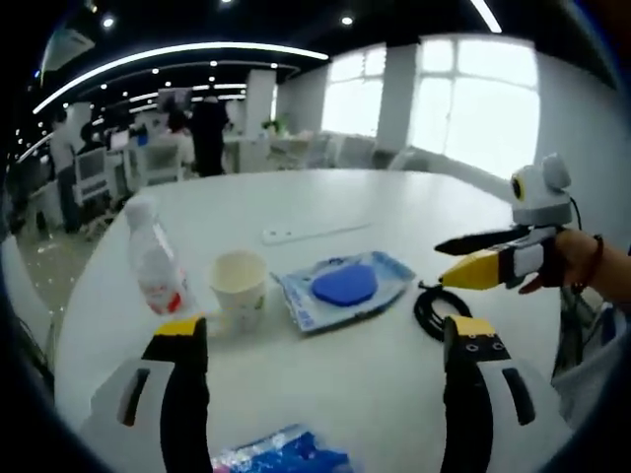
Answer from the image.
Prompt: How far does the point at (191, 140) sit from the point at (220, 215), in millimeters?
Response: 1992 millimeters

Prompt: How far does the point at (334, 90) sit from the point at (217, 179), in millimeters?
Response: 4040 millimeters

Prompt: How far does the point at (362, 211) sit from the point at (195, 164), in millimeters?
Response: 2348 millimeters

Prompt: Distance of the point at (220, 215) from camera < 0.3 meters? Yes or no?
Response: No

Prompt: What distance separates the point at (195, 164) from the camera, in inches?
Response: 82.4 inches

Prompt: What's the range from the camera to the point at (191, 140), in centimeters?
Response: 179.8 centimeters

